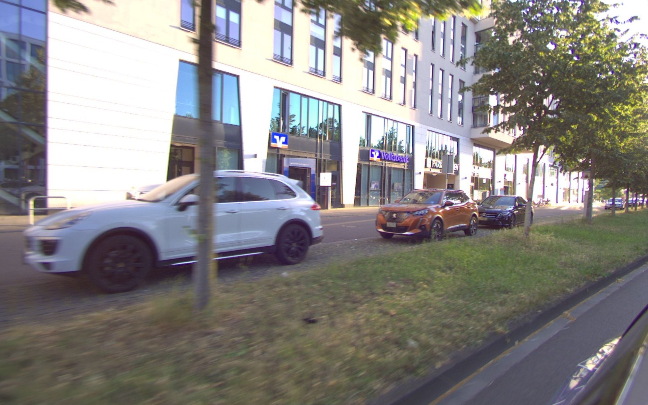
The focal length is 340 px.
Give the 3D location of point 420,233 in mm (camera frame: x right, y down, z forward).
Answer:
(2662, 884, 8895)

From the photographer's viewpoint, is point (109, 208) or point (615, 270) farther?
point (615, 270)

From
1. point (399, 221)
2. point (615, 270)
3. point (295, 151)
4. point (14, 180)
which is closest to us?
point (615, 270)

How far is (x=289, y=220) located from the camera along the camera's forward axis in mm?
6221

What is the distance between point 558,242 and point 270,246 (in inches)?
298

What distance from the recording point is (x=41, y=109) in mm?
13363

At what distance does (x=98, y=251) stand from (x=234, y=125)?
14197 millimetres

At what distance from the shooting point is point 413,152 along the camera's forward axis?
29.7 metres

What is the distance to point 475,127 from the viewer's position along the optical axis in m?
36.7

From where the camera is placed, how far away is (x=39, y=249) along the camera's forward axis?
4.19 m

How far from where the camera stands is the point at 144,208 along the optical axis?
4.66 metres

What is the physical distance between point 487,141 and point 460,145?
686cm

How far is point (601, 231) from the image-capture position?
489 inches

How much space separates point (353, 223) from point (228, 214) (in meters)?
8.91

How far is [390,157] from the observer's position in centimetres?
2694

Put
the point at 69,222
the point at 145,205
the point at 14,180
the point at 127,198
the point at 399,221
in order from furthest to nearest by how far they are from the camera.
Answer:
the point at 14,180 → the point at 399,221 → the point at 127,198 → the point at 145,205 → the point at 69,222

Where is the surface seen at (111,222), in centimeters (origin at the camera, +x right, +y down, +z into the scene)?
(-269, 30, 435)

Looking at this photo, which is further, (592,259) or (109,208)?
(592,259)

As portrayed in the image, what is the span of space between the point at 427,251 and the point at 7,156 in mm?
17135

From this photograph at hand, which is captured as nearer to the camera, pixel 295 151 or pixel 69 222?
pixel 69 222

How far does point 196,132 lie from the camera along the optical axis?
1623cm

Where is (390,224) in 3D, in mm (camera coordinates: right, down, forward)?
(2028, 730, 9623)

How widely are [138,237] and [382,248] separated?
5190mm
